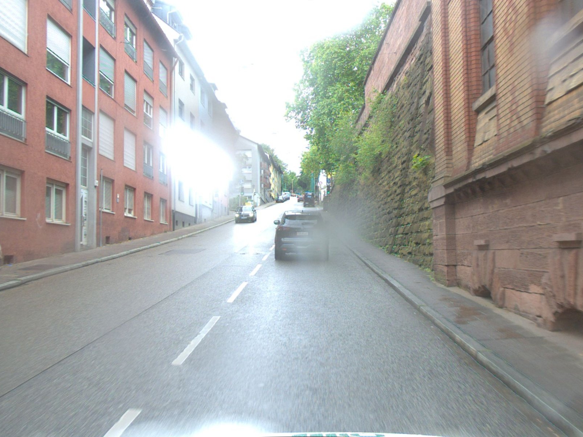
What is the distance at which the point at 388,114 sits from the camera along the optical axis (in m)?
26.7

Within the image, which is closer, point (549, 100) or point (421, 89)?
point (549, 100)

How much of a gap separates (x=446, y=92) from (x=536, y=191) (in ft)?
15.6

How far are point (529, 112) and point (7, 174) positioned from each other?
51.1 feet

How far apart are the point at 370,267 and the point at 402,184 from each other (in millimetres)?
4235

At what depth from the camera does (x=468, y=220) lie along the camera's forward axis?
11059 mm

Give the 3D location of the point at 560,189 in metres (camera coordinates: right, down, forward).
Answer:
(3.31, -0.34, 7.15)

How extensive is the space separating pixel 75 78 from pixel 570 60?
20.0 m

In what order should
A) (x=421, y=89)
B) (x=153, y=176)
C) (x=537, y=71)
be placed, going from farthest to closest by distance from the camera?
(x=153, y=176) → (x=421, y=89) → (x=537, y=71)

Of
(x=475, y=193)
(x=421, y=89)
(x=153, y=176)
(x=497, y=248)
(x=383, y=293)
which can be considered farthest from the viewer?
(x=153, y=176)

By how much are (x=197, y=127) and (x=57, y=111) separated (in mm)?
26285

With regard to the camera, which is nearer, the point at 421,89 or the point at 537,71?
the point at 537,71

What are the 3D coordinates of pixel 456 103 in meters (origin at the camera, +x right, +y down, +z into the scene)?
(3.36, -2.23, 11.88)

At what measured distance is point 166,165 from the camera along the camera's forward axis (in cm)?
3853

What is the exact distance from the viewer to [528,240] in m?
8.26

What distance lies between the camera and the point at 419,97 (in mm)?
20719

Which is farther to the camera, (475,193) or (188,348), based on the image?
(475,193)

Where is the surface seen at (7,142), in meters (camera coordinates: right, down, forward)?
(-8.46, -2.15, 17.76)

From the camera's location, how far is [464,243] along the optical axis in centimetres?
1137

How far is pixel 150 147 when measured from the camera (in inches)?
1365

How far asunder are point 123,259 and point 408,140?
1126 centimetres

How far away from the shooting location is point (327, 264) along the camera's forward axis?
61.4 feet

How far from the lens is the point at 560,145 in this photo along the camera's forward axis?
21.5 feet
